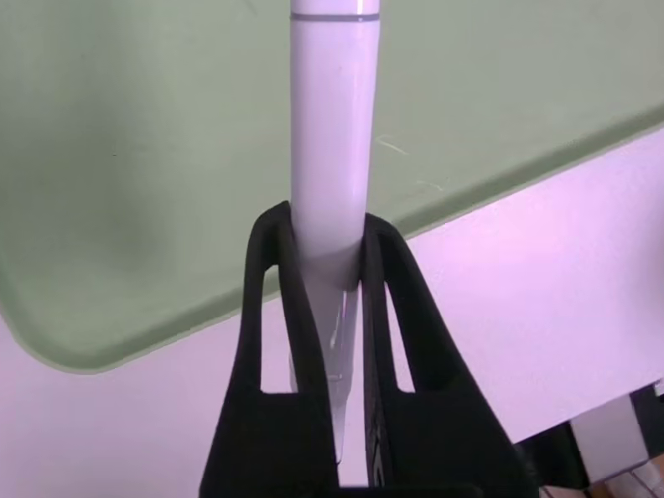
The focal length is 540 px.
**Question:** With pixel <111, 234> as zero, what's the depth of pixel <523, 220>, in inches?
**Answer:** 1.5 inches

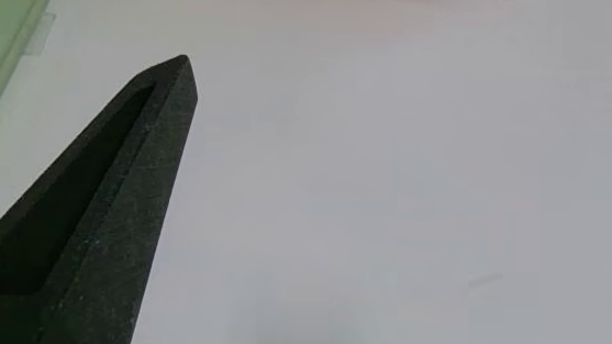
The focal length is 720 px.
**Question:** With pixel <279, 318> as zero, what's the depth of pixel <313, 81>, in inches?
**Answer:** 3.6 inches

